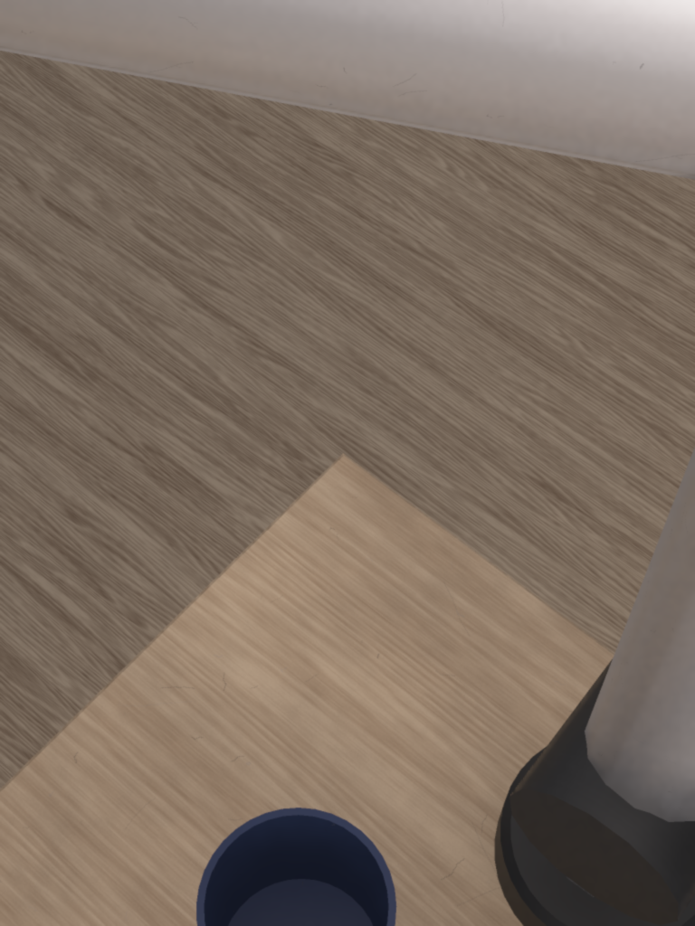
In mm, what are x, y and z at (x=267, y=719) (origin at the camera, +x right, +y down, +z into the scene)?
(-38, 123, 690)

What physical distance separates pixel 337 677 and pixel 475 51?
0.476 meters

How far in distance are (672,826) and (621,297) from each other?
59.05 inches

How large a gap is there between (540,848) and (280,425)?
1291mm

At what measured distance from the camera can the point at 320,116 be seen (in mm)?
2122

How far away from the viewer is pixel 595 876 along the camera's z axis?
55.6 cm

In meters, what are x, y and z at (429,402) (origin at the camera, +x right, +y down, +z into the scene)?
(0.106, -0.078, 1.860)

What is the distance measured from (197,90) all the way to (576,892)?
1730mm

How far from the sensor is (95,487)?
5.867 feet

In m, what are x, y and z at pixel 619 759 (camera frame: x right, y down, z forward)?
(0.094, 0.102, 0.498)

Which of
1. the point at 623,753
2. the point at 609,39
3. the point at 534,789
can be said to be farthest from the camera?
the point at 534,789

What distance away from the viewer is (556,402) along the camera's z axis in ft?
6.112

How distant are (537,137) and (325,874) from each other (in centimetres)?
43.6

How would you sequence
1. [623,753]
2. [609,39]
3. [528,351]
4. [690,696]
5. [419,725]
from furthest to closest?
[528,351]
[419,725]
[623,753]
[690,696]
[609,39]

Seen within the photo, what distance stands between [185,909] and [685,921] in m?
0.217

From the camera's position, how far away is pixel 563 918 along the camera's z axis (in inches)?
23.96

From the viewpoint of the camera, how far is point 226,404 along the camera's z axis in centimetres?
185.5

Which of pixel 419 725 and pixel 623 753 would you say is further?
pixel 419 725

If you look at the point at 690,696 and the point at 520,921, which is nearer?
the point at 690,696

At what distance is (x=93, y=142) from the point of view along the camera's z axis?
2.090 meters

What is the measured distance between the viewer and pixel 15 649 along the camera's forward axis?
1.674 metres

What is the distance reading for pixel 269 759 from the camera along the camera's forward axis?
0.680m
